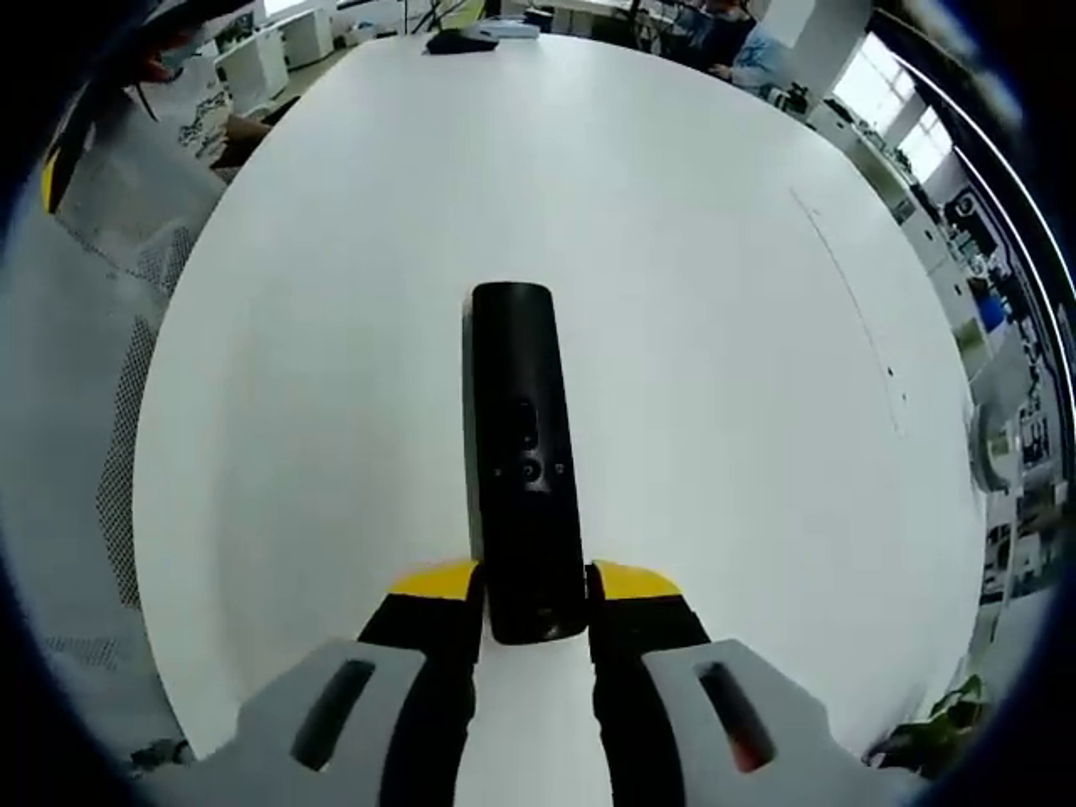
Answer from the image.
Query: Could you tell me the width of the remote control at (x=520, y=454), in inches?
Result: 1.4 in
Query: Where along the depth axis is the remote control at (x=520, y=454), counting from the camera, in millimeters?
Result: 133 mm
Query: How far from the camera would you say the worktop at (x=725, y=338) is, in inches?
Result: 7.1 in
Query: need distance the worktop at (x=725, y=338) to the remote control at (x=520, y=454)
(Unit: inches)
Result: 5.4 in
